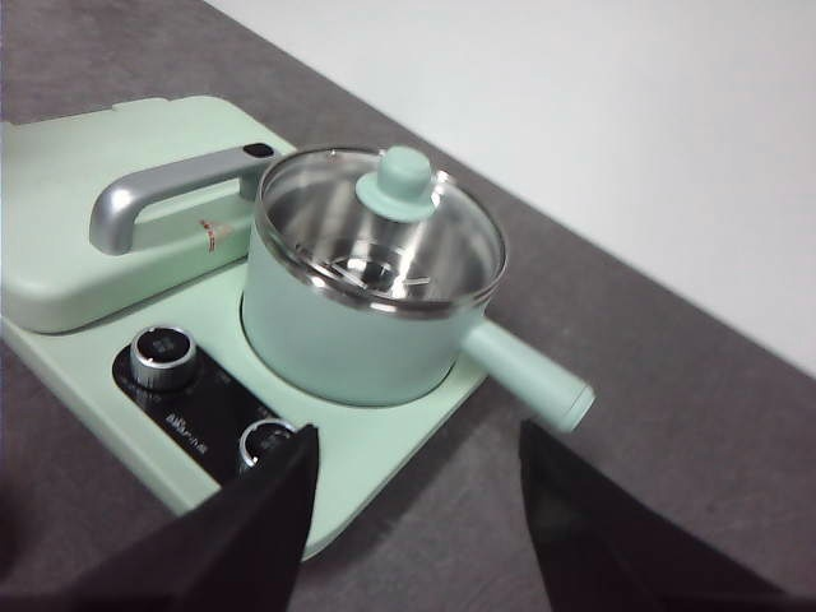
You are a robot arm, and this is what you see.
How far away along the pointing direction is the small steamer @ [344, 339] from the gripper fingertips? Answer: Roughly 18.4 centimeters
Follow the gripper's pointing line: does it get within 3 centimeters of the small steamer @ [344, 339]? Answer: No
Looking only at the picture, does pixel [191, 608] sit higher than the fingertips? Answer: No
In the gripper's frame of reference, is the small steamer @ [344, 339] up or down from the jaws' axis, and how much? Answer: Down: 6.1 centimeters
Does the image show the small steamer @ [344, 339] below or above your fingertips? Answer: Above
